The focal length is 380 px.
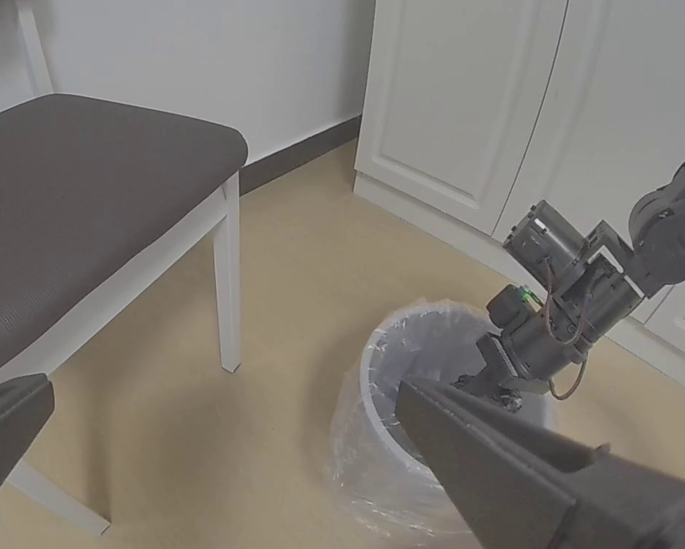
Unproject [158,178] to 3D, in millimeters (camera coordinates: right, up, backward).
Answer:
(-153, 78, -284)

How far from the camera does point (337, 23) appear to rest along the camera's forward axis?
0.976 m

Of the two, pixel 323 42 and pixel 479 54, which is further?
pixel 323 42

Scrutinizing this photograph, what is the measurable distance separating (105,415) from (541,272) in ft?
2.066

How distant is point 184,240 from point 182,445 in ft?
1.212

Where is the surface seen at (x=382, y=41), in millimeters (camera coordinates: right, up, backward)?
(120, 522, -788)

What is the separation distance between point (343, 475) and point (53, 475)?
1.402 ft

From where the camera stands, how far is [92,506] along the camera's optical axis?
434mm

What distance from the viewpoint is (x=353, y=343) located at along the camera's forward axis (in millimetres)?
747

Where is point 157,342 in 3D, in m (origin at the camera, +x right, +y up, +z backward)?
(-0.333, -0.138, -0.652)

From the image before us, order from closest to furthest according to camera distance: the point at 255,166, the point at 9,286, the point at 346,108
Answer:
the point at 9,286, the point at 255,166, the point at 346,108

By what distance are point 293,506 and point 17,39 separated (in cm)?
81.8

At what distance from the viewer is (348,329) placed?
0.771 m

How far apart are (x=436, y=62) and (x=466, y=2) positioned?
141 mm

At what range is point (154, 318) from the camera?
0.686m

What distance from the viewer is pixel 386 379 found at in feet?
1.704

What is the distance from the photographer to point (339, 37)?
101.9cm

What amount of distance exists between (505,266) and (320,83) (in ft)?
2.380

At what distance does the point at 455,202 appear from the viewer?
920 mm

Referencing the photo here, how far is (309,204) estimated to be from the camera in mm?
1049

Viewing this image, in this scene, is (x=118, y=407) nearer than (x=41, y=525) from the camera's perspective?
No

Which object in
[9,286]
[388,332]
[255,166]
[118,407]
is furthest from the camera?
[255,166]

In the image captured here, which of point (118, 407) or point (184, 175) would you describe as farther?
point (118, 407)
